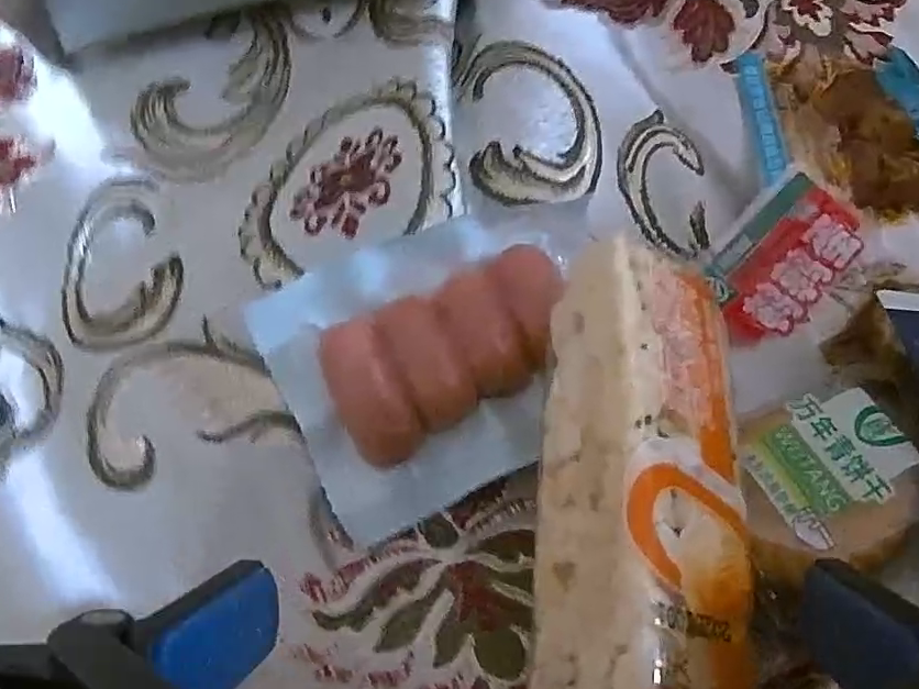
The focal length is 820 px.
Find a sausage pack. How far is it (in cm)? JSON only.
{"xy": [407, 354], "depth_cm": 19.2}
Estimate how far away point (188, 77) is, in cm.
26.1
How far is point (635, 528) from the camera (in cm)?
13.8
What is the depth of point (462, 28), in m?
0.262
